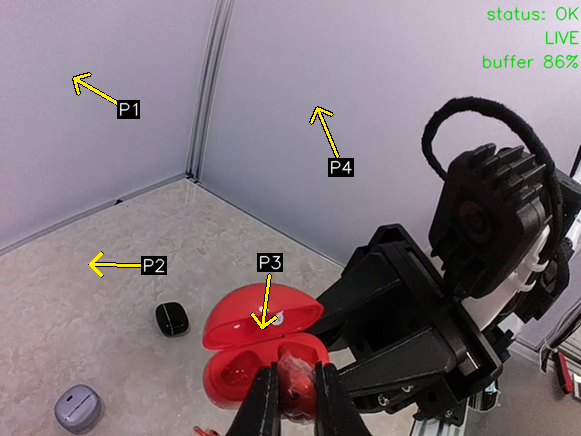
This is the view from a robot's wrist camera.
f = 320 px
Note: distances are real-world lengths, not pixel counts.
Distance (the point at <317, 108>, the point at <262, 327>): 61 cm
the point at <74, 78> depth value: 45 cm
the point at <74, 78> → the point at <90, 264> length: 34 cm
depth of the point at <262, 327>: 11 cm
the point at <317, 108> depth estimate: 65 cm
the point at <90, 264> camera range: 48 cm
